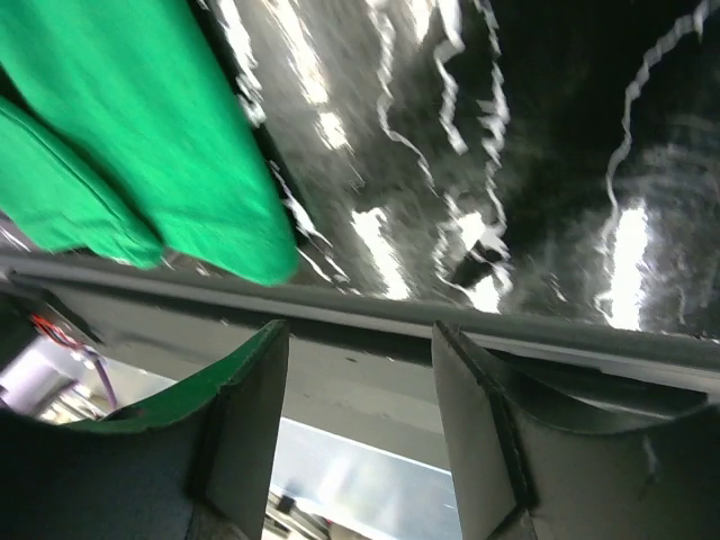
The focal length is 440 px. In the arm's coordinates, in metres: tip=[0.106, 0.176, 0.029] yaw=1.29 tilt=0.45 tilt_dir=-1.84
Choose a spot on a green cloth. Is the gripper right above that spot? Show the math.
Green cloth: at (120, 75)
Where the gripper would land: (386, 284)
Offset right in the image ≈ -0.084 m
Offset up in the image ≈ 0.066 m
Image right, in the arm's axes = (cos(yaw), sin(yaw)) = (cos(1.29), sin(1.29)) = (0.277, 0.961)
Image up, in the arm's axes = (-sin(yaw), cos(yaw)) = (-0.961, 0.277)
Move = offset right × image right + offset up × image up = -0.084 × (0.277, 0.961) + 0.066 × (-0.961, 0.277) = (-0.087, -0.062) m
Target = tip + move = (0.106, 0.176) + (-0.087, -0.062) = (0.019, 0.114) m
Distance to move = √((-0.087)² + (-0.062)²) = 0.107 m
Lined up (within 0.02 m)? 0.107 ≥ 0.02, so no
